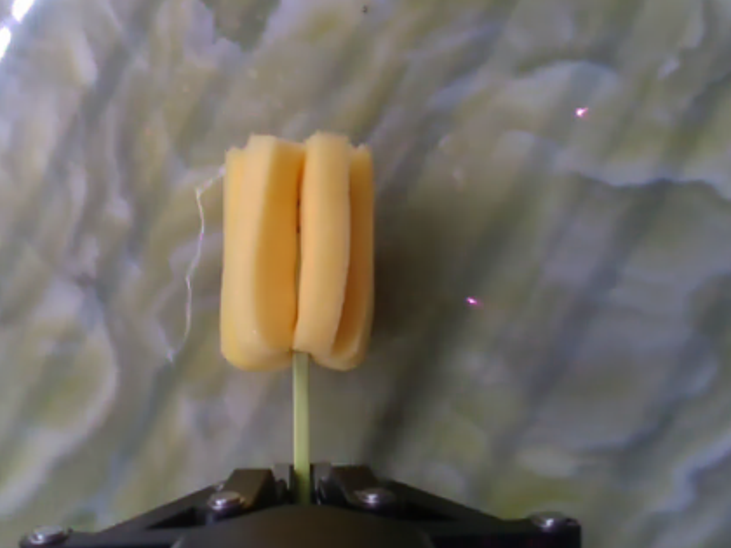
Input: In this picture, how far from the camera is the spot at pixel (25, 333)?
(A) 0.05 metres (B) 0.09 metres (C) 0.16 metres (D) 0.29 metres
Output: D
Input: Where along the depth axis is the spot at pixel (441, 173), counting from the camera?
(A) 0.08 metres (B) 0.15 metres (C) 0.29 metres
Output: C
Input: Is it more than 0.64 metres from the camera to the spot at pixel (429, 63)?
(A) Yes (B) No
Output: B
